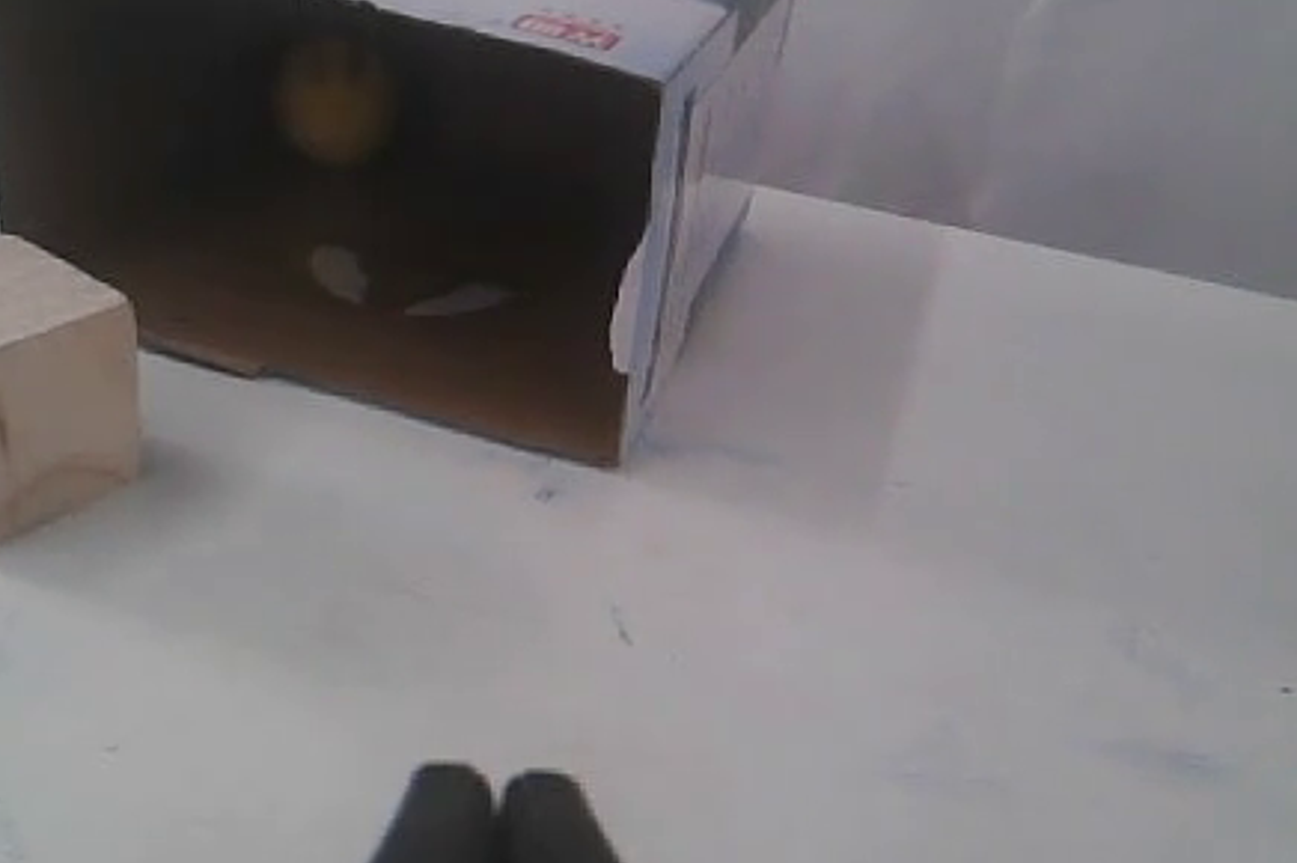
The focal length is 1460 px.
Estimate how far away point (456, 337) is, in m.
0.546
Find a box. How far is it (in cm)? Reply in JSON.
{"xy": [495, 278], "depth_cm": 59.3}
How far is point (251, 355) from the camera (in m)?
0.518
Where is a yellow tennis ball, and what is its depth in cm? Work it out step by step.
Location: (337, 84)
Opposite edges: (275, 101), (394, 101)
Apparent size = 394 - 275 = 119 px
True size ≈ 5.2 cm
Depth = focal length * true size / apparent size = 1460 * 5.2 / 119 = 63.8 cm
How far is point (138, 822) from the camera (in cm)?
33.9
